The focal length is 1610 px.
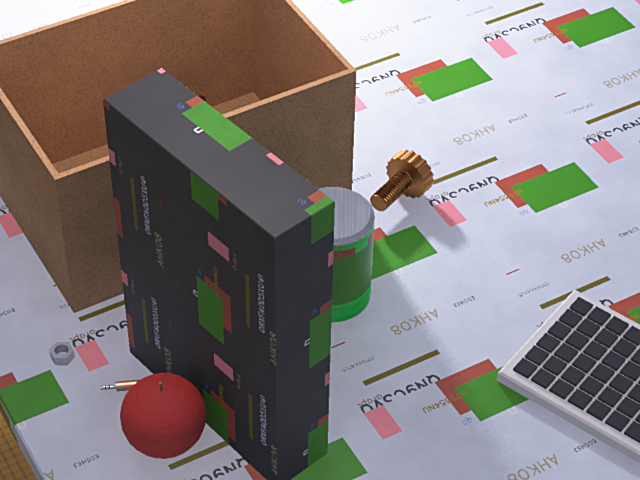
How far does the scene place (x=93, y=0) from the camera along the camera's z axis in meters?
1.826

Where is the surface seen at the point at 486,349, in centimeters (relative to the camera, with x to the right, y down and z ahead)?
(15.2, 10.0, 146.8)

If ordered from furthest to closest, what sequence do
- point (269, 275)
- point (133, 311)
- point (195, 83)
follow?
point (195, 83) → point (133, 311) → point (269, 275)

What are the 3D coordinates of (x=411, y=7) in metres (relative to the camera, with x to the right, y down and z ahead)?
(0.104, -0.264, 1.825)

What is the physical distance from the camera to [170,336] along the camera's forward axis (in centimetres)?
136.9

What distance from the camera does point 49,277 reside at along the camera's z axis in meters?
1.523

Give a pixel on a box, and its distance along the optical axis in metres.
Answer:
[224, 271], 1.228 metres

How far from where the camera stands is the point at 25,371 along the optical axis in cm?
144.2

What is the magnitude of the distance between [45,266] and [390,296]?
32.9 cm

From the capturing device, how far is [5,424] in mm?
2432

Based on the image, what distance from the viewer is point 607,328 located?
4.815 ft

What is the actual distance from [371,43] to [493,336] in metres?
0.440

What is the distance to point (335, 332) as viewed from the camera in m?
1.480

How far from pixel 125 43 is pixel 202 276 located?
1.303ft

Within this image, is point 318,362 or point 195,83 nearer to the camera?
point 318,362

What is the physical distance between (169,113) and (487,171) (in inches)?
19.47

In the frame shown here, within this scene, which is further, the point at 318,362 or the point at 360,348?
the point at 360,348

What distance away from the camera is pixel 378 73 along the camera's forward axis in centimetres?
174.2
